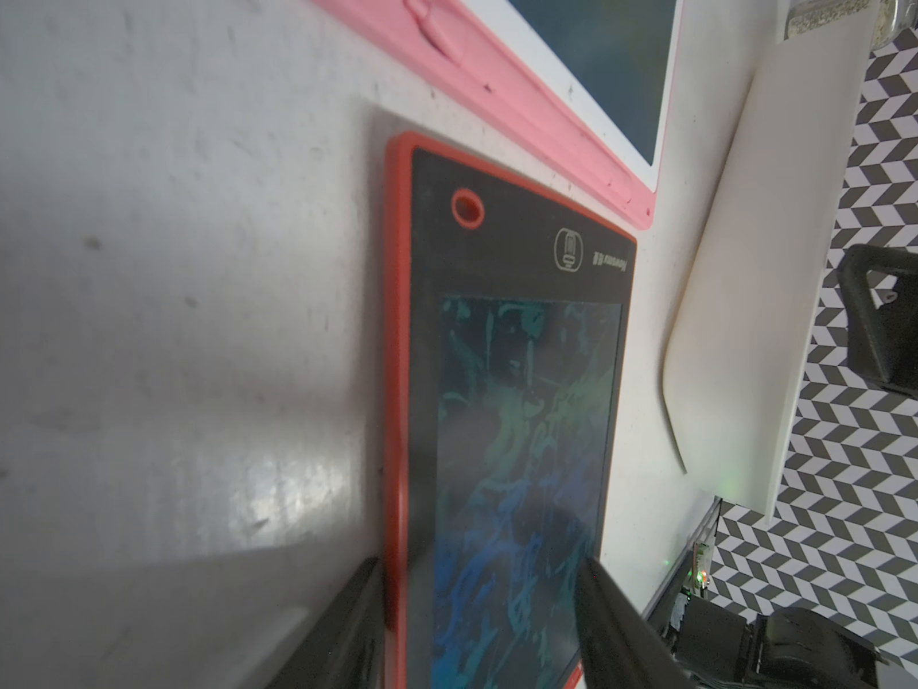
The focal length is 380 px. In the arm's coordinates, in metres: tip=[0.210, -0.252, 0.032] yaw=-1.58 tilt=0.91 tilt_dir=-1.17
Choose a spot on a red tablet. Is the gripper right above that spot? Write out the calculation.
Red tablet: pixel (509, 271)
Where the gripper would land: (448, 579)
Gap right in the picture ≈ 0.017 m
Gap up in the picture ≈ 0.071 m
Picture right, in the arm's axes = (cos(yaw), sin(yaw)) = (cos(-1.58), sin(-1.58)) = (-0.009, -1.000)
Picture up, in the arm's axes = (-sin(yaw), cos(yaw)) = (1.000, -0.009)
Move = gap right × picture right + gap up × picture up = 0.017 × (-0.009, -1.000) + 0.071 × (1.000, -0.009) = (0.071, -0.018) m
Target = tip + move = (0.210, -0.252) + (0.071, -0.018) = (0.281, -0.270) m
Distance to move = √(0.071² + (-0.018)²) = 0.073 m
Lined up (within 0.02 m)? 0.073 ≥ 0.02, so no
